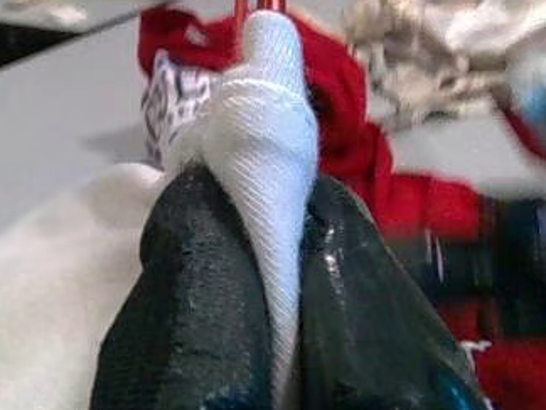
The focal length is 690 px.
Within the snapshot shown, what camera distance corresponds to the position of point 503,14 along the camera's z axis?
75.6 centimetres

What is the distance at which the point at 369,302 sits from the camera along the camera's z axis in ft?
0.22

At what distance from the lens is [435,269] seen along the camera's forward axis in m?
0.29

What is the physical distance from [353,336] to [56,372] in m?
0.06

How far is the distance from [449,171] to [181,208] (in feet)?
1.86

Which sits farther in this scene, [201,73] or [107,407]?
[201,73]

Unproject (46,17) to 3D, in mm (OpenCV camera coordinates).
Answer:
(-392, -322, 1113)

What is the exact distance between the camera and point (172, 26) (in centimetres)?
59.6

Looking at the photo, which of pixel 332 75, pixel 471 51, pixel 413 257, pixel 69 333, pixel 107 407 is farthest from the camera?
pixel 471 51

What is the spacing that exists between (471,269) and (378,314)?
0.773 ft

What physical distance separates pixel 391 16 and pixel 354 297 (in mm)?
684

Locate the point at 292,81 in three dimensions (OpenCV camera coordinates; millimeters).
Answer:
(2, -14, 78)

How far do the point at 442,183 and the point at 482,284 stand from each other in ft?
0.82

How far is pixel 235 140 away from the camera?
0.241 feet

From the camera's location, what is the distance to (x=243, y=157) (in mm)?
73

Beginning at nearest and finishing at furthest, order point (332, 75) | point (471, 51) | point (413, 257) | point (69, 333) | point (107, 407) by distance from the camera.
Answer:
1. point (107, 407)
2. point (69, 333)
3. point (413, 257)
4. point (332, 75)
5. point (471, 51)

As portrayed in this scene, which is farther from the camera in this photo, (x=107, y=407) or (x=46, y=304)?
(x=46, y=304)

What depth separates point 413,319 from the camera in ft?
0.22

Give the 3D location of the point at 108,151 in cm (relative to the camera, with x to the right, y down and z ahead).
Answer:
(-16.7, -5.4, 67.0)

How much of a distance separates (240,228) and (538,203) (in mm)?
249

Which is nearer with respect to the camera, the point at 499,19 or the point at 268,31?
the point at 268,31

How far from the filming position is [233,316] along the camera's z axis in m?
0.06

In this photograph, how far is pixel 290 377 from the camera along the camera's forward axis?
0.07m
